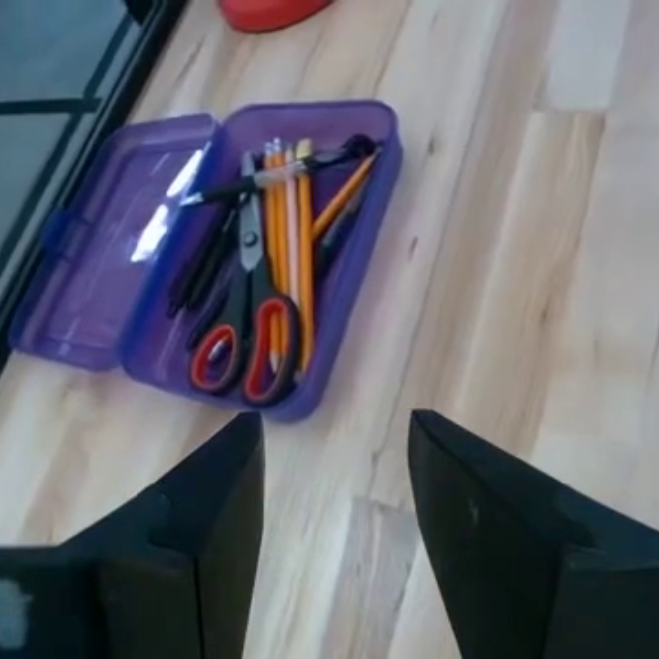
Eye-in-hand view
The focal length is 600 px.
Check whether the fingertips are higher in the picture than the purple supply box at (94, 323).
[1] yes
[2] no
2
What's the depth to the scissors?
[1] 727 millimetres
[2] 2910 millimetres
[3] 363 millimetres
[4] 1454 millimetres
3
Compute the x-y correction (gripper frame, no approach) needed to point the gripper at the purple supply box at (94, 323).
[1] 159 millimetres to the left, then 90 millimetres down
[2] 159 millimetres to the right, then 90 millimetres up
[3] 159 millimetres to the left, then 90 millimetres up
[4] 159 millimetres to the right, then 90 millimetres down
1
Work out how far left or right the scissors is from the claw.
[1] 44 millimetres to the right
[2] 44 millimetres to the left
2
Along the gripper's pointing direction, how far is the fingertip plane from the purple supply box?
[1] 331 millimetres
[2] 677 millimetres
1
